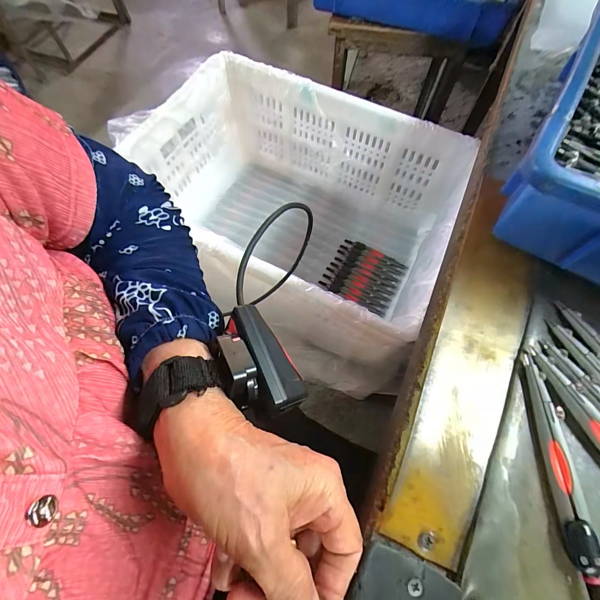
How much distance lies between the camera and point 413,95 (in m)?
1.260

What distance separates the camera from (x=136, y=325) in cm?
19.1

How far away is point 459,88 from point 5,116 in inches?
54.90

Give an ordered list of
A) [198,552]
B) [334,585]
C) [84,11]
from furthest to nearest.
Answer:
[84,11]
[198,552]
[334,585]

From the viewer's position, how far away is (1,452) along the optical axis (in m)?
0.130

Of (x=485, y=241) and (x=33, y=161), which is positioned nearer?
(x=33, y=161)

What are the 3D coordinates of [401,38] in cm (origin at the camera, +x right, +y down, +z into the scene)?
(21.6, -55.7, 67.7)

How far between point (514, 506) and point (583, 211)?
178 mm

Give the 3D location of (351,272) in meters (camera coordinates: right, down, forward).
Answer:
(0.096, -0.051, 0.595)

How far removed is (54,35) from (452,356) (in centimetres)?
187.4

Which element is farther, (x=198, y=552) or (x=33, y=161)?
(x=198, y=552)

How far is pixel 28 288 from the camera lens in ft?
0.475

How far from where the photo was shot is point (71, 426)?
0.153 m

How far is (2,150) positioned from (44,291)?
0.072 metres

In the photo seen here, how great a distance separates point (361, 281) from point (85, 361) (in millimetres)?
484

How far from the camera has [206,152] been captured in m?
0.598

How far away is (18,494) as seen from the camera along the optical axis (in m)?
0.136

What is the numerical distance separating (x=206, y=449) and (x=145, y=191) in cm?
20.0

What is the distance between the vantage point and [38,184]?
174 millimetres

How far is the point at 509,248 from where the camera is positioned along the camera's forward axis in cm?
24.9

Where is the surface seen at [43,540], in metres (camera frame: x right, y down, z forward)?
(-0.113, 0.106, 0.140)

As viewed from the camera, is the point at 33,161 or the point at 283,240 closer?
the point at 33,161

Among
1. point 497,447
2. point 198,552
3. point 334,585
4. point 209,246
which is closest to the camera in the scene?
point 334,585
